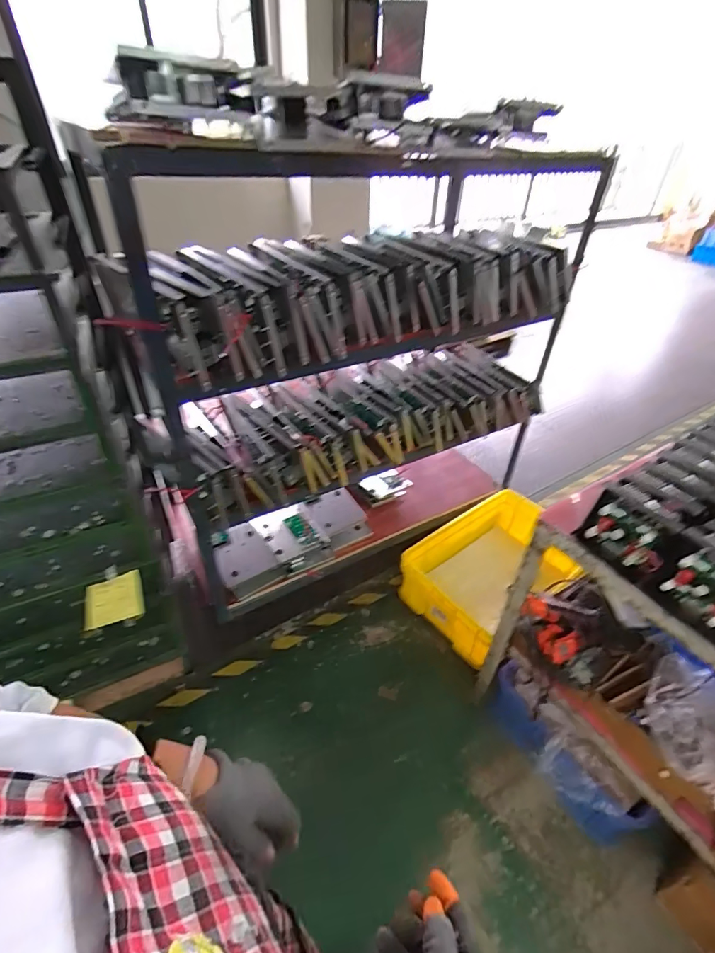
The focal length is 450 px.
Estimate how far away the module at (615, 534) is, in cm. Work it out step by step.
Endpoints: (589, 514), (663, 567)
Real size ~ 15.6 cm
Size in the image = sqrt((663 - 589)**2 + (567 - 514)**2) = 91 px
Distance = focal length * real size / size in the image = 450 * 15.6 / 91 = 77.1 cm
